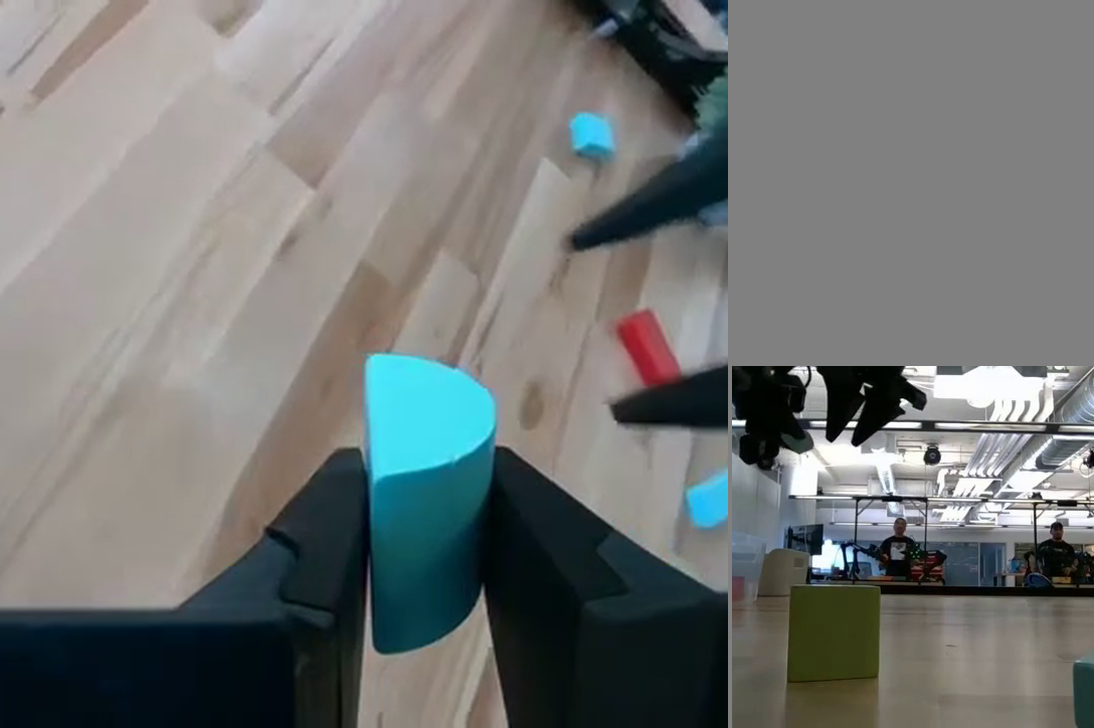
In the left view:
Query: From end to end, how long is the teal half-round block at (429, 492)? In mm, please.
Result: 45 mm
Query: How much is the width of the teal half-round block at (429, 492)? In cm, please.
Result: 1.7 cm
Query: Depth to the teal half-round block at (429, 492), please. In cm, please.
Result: 8.9 cm
